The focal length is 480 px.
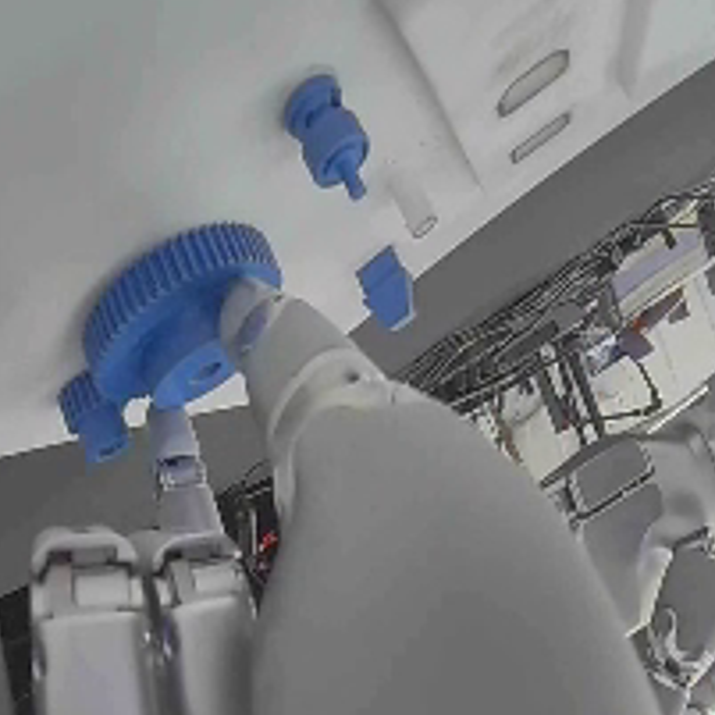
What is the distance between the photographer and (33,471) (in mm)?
179

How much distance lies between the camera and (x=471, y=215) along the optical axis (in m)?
0.230

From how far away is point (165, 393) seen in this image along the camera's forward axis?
0.133 metres

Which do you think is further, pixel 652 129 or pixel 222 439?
pixel 222 439

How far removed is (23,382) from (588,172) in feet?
1.001

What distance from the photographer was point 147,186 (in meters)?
0.096

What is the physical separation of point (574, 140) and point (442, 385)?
0.506 m

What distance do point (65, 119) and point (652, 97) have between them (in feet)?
0.821

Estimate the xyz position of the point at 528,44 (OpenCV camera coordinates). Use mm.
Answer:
(44, -65, 114)

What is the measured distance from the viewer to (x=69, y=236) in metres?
0.090

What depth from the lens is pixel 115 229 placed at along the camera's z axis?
9.9cm

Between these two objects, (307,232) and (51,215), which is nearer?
(51,215)

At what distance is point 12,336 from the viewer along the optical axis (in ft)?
0.330

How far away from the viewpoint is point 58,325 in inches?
4.36

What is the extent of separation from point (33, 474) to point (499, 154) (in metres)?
0.220

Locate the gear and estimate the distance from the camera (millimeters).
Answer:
(154, 336), 120 millimeters

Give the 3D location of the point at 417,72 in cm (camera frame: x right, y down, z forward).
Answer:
(1.6, -5.9, 11.8)

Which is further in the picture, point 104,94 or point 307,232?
point 307,232
